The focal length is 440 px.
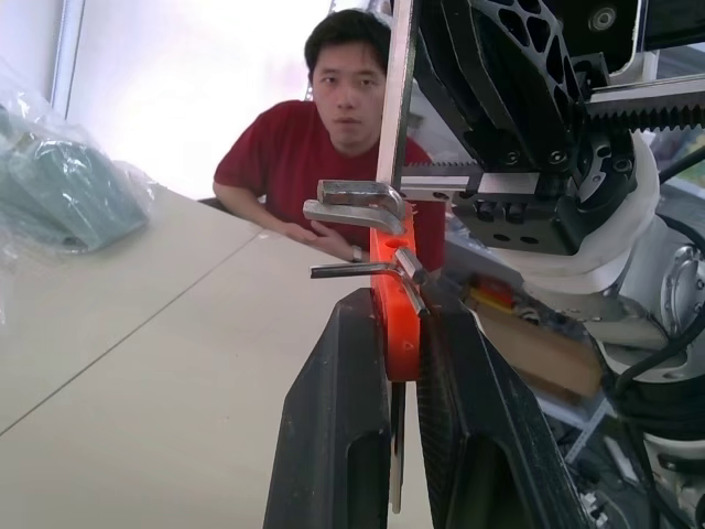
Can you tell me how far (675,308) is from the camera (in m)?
0.199

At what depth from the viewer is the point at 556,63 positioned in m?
0.097

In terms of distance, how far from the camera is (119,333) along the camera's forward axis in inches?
13.87

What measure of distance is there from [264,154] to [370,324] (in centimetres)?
90.9

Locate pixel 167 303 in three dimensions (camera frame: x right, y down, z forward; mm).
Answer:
(-177, 35, 417)

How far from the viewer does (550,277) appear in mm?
173

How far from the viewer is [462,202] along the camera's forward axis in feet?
0.446

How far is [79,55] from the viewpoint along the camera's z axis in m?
0.913

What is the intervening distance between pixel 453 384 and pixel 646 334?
19.5 centimetres

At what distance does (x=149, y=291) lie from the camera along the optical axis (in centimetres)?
42.5

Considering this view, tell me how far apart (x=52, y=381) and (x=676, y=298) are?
1.190 feet

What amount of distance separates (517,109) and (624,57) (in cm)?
5.2

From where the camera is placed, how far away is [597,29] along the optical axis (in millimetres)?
121

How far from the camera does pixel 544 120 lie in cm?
10.0

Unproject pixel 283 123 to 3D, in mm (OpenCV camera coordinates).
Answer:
(-145, -303, 914)

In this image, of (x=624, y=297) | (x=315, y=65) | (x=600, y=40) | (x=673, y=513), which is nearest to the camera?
(x=600, y=40)

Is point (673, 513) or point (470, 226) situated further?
point (673, 513)

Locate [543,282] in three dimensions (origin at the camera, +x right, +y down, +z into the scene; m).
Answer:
(0.079, 0.006, 0.180)

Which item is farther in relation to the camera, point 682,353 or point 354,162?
point 354,162

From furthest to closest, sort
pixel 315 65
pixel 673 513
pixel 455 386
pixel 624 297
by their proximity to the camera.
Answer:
pixel 315 65 → pixel 673 513 → pixel 624 297 → pixel 455 386

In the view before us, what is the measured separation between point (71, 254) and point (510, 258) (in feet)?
1.418

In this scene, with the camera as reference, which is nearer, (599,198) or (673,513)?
(599,198)

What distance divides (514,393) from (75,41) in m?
1.118
